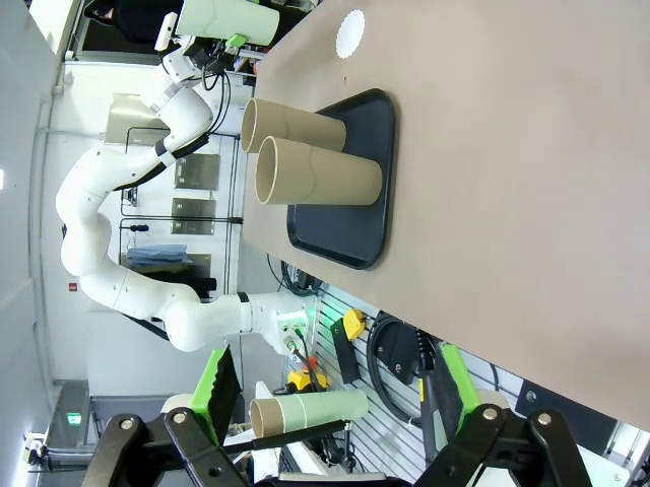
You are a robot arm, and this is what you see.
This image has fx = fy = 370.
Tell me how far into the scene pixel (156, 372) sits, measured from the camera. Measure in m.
The distance between the camera and pixel (156, 372) comes out to 4.10 meters.
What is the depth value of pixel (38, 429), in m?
Pixel (38, 429) is at a depth of 2.73 meters.
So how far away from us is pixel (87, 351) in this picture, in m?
Pixel (87, 351) lies at roughly 3.67 meters from the camera.
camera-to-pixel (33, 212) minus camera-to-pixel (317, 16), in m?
The depth gap between pixel (317, 16) and the farther pixel (33, 212) is 2.31 meters.
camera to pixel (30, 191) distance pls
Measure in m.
The photo places pixel (30, 191) at a depth of 2.91 meters.
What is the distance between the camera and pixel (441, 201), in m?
From where the picture was taken, pixel (441, 201) is about 0.40 meters away.
